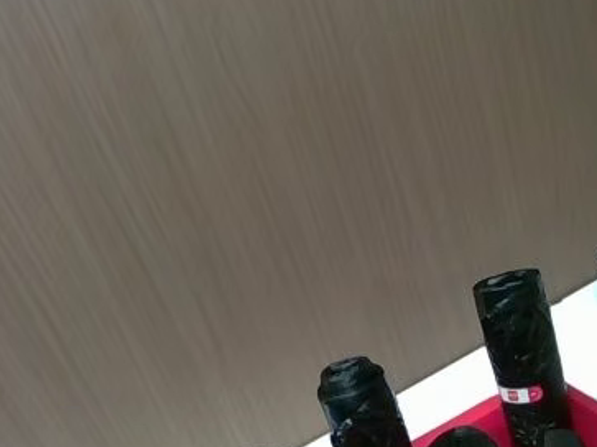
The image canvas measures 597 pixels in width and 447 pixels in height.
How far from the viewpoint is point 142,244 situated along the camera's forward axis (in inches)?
20.73

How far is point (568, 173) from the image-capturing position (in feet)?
2.160

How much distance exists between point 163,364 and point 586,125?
0.481 metres

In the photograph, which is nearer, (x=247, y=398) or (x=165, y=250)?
(x=165, y=250)

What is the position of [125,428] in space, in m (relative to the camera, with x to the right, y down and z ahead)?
(-0.139, 0.166, 0.541)

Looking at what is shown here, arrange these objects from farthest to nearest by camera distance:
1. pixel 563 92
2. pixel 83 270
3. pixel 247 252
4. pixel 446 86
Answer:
pixel 563 92 → pixel 446 86 → pixel 247 252 → pixel 83 270

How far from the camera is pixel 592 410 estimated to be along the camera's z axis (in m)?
0.396

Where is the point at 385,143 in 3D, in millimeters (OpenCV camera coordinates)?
(79, -72, 584)

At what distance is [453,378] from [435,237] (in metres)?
0.141

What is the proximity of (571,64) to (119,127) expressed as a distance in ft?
1.446

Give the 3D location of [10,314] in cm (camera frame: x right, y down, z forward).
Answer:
(-20.9, 6.8, 50.2)

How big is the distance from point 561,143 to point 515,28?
0.129m

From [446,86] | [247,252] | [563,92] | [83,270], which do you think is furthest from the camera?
[563,92]

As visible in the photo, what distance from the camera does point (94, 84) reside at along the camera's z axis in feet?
1.644

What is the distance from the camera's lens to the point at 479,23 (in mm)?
598

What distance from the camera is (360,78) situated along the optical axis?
0.568 meters

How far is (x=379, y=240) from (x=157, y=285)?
0.652 ft

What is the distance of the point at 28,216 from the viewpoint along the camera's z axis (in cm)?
49.8

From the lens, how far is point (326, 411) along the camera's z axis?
36.8 centimetres

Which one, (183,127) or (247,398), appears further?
(247,398)

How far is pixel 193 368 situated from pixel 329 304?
0.130m

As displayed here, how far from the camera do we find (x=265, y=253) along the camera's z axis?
1.841 feet

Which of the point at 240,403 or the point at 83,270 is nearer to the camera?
the point at 83,270
